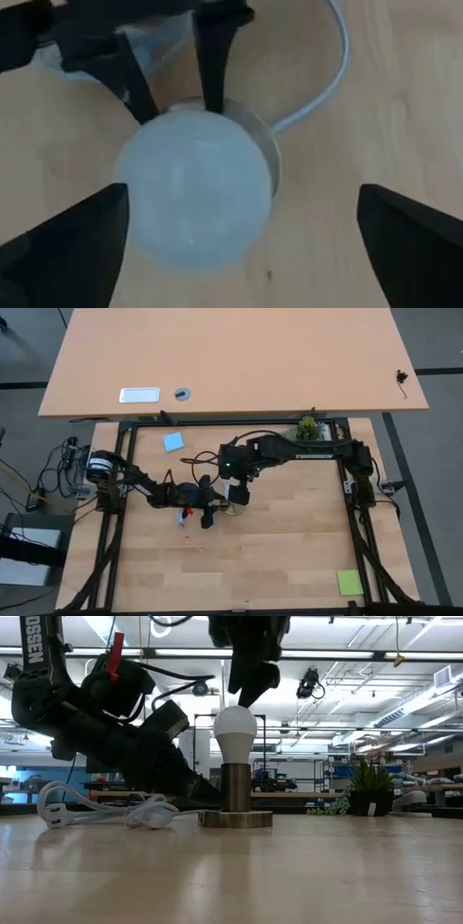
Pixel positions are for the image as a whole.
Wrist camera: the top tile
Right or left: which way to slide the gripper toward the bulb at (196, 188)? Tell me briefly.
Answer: The bulb at (196, 188) lies to the gripper's left.
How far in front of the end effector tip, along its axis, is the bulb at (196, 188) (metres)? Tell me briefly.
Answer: The approach-axis offset between the TCP and the bulb at (196, 188) is 0.044 m.
